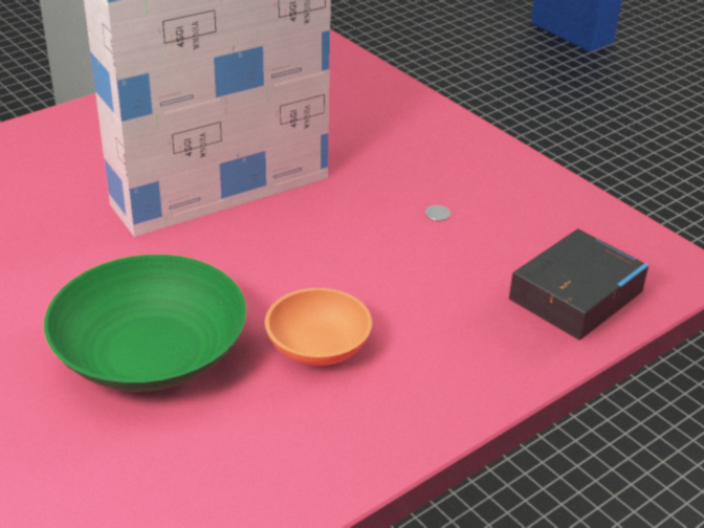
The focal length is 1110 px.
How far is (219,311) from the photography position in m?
0.86

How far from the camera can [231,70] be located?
924 mm

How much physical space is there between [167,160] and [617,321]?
1.298 ft

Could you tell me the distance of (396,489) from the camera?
29.33 inches

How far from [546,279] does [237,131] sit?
0.964 feet

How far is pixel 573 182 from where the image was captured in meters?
1.05

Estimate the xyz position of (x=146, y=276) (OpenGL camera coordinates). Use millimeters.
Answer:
(-163, -10, -882)

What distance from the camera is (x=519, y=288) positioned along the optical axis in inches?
35.21

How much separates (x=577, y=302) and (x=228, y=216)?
323 mm

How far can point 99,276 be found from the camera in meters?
0.87

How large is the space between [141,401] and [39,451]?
80 millimetres

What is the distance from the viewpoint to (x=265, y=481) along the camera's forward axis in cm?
74.8

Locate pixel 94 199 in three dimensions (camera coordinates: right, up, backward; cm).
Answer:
(-23.3, 5.8, -100.9)

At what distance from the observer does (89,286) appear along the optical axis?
86.2 centimetres

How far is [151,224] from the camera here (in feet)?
3.17

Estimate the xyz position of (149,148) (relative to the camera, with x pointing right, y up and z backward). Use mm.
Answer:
(-168, 96, -922)

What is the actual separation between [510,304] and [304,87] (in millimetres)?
263
